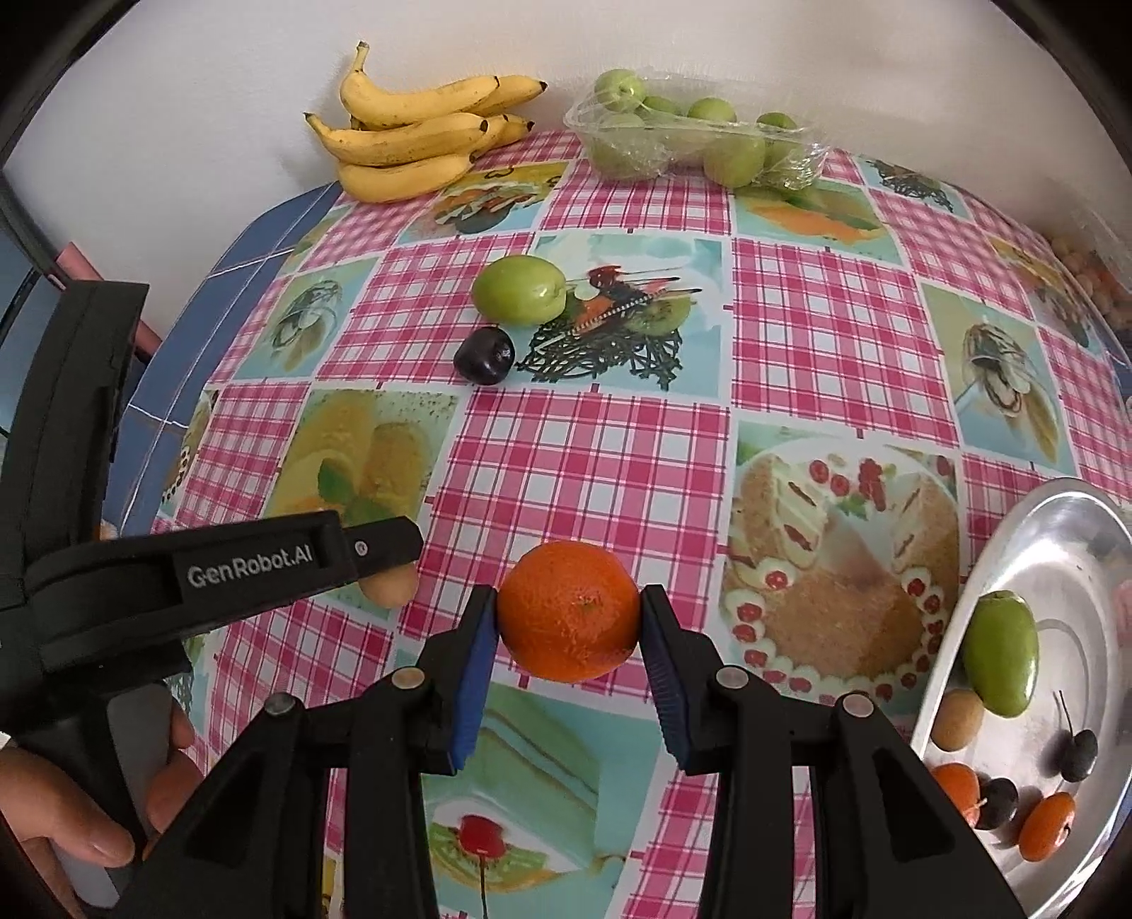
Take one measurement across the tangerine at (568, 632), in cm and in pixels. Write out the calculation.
Real span: about 3.8 cm
Endpoints: (568, 541), (568, 682)
Span in the image = 682 - 541 = 141 px
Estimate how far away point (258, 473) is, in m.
0.227
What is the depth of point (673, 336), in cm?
19.7
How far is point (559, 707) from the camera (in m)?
0.146
